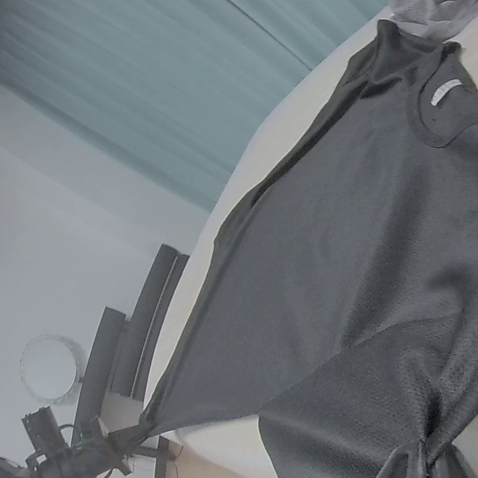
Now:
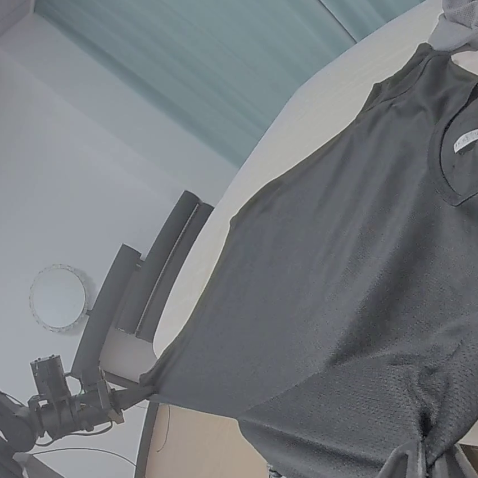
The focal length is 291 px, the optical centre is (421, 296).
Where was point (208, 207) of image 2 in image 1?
[186, 257]
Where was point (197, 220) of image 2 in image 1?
[178, 270]
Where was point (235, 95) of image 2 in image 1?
[199, 141]
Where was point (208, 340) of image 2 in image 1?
[185, 418]
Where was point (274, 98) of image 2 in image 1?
[238, 138]
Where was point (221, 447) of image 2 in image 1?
out of view
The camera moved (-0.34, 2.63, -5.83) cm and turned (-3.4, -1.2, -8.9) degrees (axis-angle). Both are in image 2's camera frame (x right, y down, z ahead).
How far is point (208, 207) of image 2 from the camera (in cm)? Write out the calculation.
Match in image 1: (186, 257)
Lens distortion: too large to triangulate
Depth by eye: about 206.0 cm
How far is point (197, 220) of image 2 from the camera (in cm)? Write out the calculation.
Match in image 1: (178, 270)
Lens distortion: too large to triangulate
Depth by eye: about 196.5 cm
